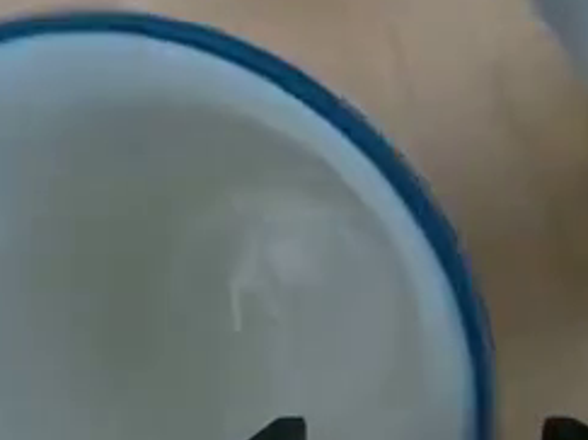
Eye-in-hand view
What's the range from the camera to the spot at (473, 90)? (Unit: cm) That's 18.8 cm.
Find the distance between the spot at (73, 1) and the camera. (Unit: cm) Estimated at 20.7 cm.
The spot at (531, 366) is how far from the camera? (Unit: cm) I'd estimate 18.2 cm.
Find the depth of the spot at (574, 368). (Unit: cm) Around 18.0 cm.
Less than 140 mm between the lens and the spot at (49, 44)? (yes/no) yes
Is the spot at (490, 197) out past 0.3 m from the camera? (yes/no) no
